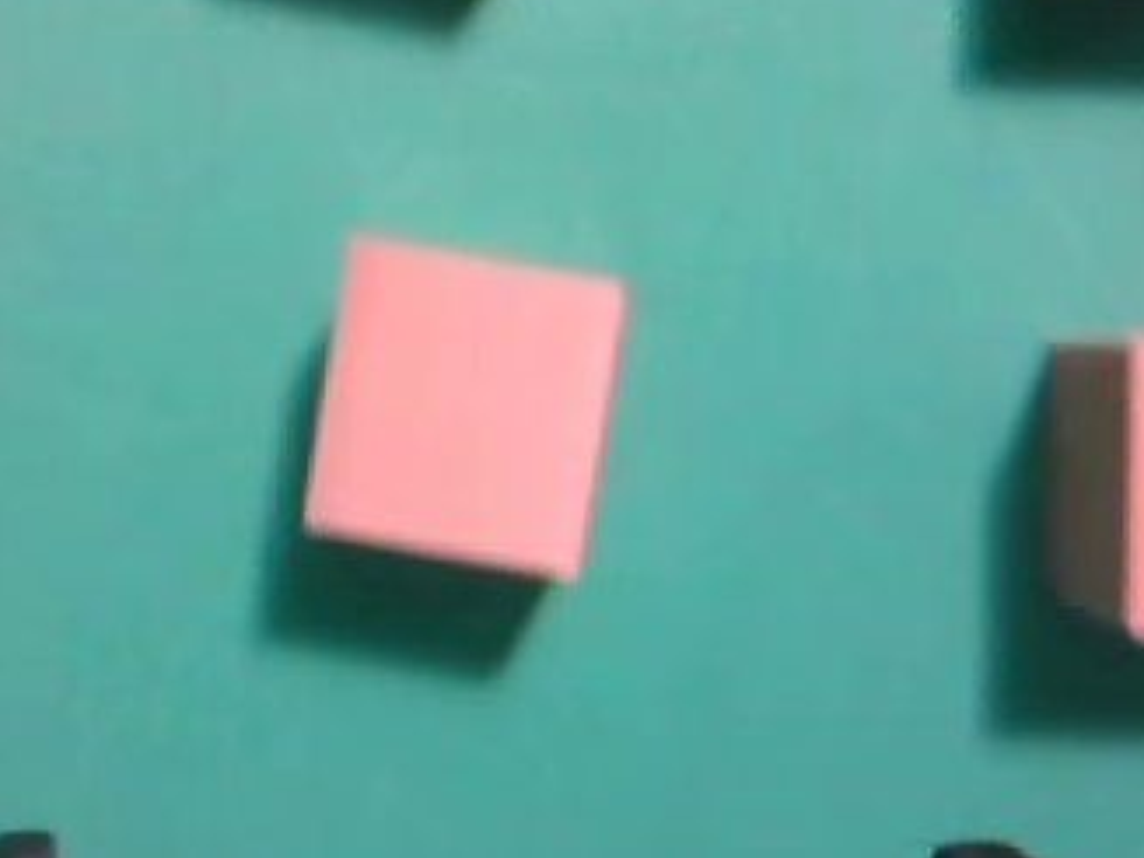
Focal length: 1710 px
<question>Please work out how wide the cube near (467, 407) is. In centimeters, please. Number only.</question>
<answer>3.0</answer>
<question>Find the distance between the cube near (467, 407) and the camera. In centimeters, please. Number only.</question>
<answer>18.4</answer>
